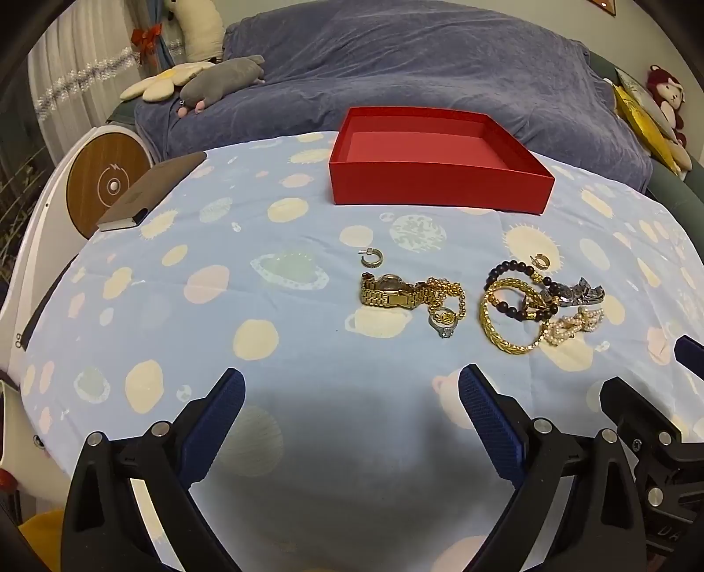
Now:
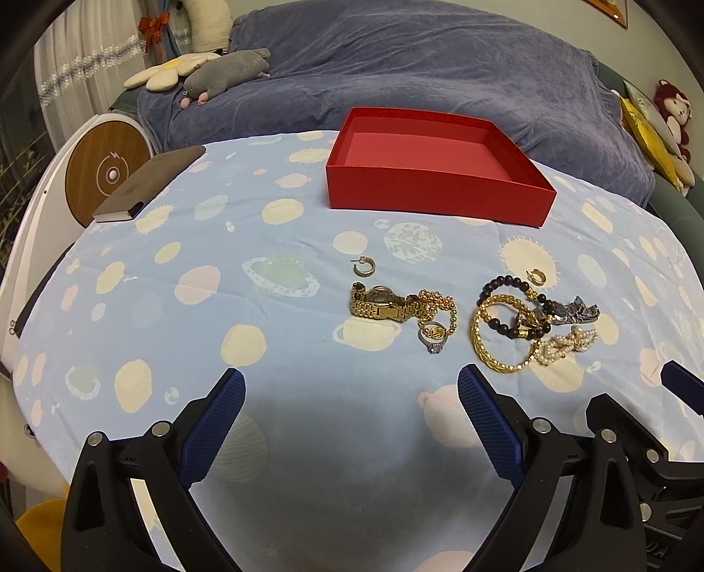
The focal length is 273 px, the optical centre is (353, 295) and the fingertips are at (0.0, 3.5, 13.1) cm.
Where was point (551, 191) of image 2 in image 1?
[549, 178]
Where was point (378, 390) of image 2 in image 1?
[390, 378]
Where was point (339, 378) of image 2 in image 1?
[352, 366]
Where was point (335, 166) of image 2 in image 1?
[338, 163]
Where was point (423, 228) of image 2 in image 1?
[426, 219]
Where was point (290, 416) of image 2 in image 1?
[301, 409]
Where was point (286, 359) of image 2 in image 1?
[298, 351]
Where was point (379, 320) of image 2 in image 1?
[390, 308]
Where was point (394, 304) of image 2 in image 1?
[404, 291]
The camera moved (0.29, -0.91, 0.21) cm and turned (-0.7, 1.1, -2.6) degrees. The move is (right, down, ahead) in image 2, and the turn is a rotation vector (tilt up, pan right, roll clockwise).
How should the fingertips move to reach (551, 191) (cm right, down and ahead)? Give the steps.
In image 1: (549, 178)
Lens distortion: too large to triangulate
Estimated depth ~ 20.9 cm
Right of the camera ~ 20.1 cm
Down from the camera ~ -10.6 cm
From the fingertips = (right, down, depth) - fingertips = (20.1, -10.6, 20.9) - (0.0, 3.5, 13.1) = (20.1, -14.1, 7.8) cm
Between the fingers? no
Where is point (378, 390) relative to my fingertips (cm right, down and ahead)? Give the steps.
In image 1: (390, 378)
Lens distortion: too large to triangulate
Estimated depth ~ 15.7 cm
Right of the camera ~ 1.5 cm
Down from the camera ~ 5.7 cm
From the fingertips = (right, down, depth) - fingertips = (1.5, 5.7, 15.7) - (0.0, 3.5, 13.1) = (1.5, 2.2, 2.6) cm
Between the fingers? no
